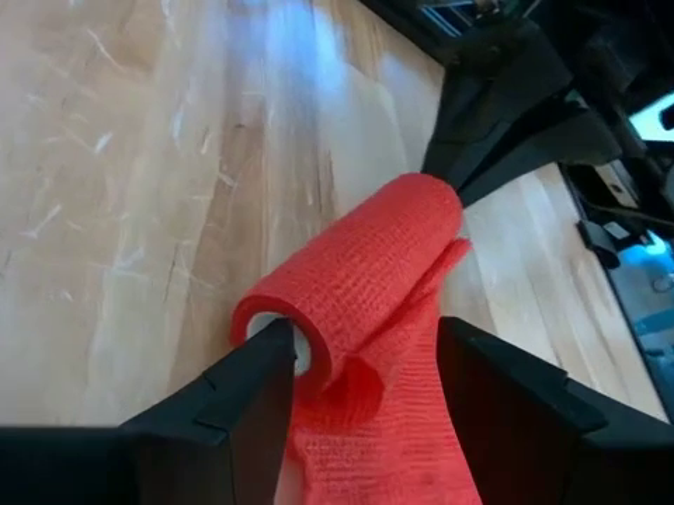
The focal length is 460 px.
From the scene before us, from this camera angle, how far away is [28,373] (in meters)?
0.092

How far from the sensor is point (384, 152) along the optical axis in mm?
226

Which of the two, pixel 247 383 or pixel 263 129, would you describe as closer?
pixel 247 383

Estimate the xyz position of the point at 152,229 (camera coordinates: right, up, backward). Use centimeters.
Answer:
(-5.3, 0.7, -12.6)

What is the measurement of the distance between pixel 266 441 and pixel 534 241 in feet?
0.879

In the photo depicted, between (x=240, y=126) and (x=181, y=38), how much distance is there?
0.040 m

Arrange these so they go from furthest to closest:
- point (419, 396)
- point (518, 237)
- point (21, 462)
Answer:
point (518, 237), point (419, 396), point (21, 462)

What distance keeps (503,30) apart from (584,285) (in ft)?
0.719

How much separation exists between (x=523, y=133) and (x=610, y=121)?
0.033 metres

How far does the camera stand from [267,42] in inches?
7.95

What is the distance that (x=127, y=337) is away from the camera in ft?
0.357

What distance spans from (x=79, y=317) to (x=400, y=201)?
113 mm

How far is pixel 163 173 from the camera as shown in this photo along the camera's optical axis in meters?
0.137

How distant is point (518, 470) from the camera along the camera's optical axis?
6.9 cm

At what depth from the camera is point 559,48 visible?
178mm

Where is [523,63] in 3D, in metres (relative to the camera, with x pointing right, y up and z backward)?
(0.069, 0.071, -0.174)

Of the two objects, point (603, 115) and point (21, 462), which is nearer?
point (21, 462)

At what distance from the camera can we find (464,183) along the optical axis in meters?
0.203

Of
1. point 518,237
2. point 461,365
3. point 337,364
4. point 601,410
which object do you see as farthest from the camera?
point 518,237

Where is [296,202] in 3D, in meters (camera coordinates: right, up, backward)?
(-0.015, 0.019, -0.170)

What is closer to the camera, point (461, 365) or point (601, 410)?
point (601, 410)

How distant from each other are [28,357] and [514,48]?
0.182 meters

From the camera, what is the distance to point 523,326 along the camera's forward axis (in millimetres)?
242
